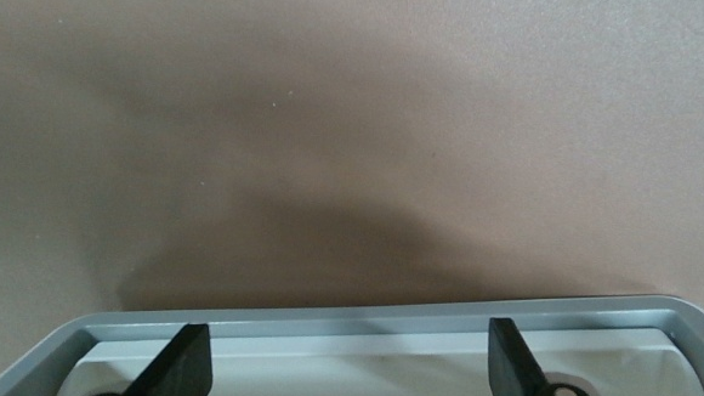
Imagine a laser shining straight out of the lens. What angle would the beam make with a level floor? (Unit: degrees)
66 deg
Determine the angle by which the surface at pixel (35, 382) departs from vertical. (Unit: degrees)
6 deg
